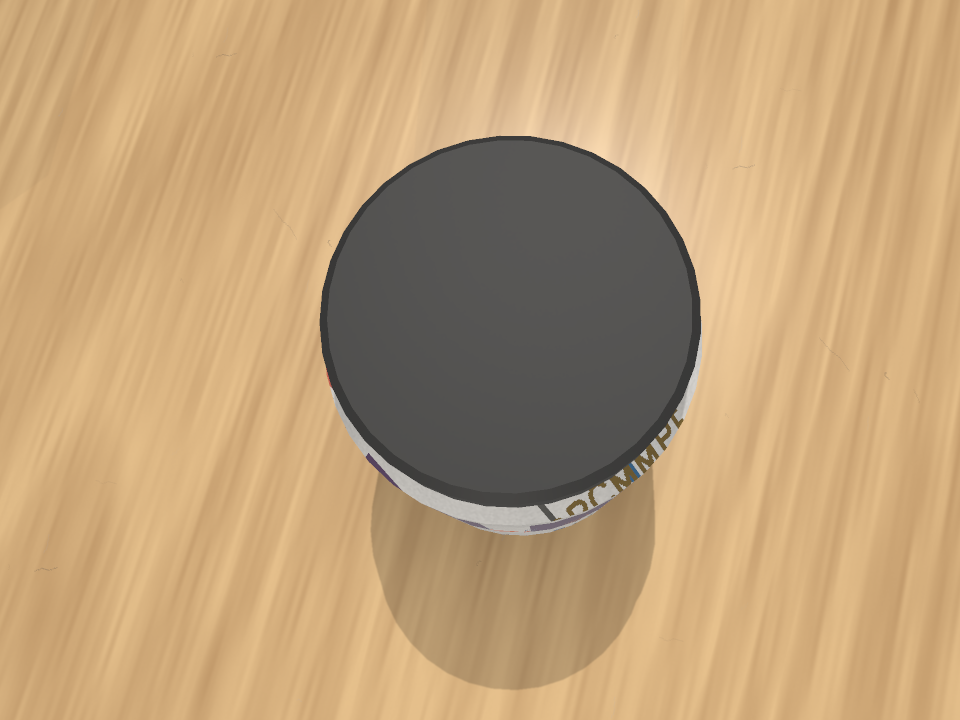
Input: Kindly provide the distance between pixel (x=509, y=514) and the jar @ (x=512, y=332).
Output: The actual distance between pixel (x=509, y=514) and the jar @ (x=512, y=332) is close to 0.039 meters.
Input: Let me check the distance from pixel (x=424, y=218) to pixel (x=787, y=585).
Output: distance from pixel (x=424, y=218) to pixel (x=787, y=585) is roughly 0.170 meters
Input: Figure out the depth difference between pixel (x=113, y=19) and the closer pixel (x=463, y=290)
Output: With pixel (x=463, y=290) set to zero depth, pixel (x=113, y=19) sits at 0.152 meters.
